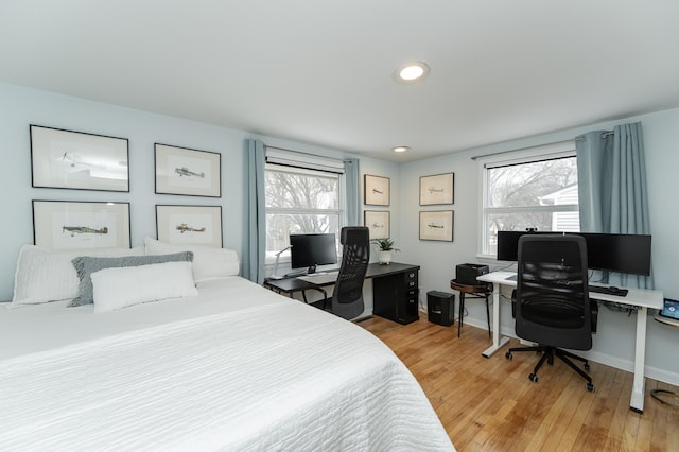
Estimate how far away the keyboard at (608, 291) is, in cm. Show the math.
Edges: (588, 287), (627, 293)
Physical size ≈ 33.3 cm
Apparent size = √((627 - 588)² + (293 - 287)²) = 39 px
Focal length ≈ 270 px
Depth = focal length · physical size / apparent size = 270 · 33.3 / 39 = 230.5 cm
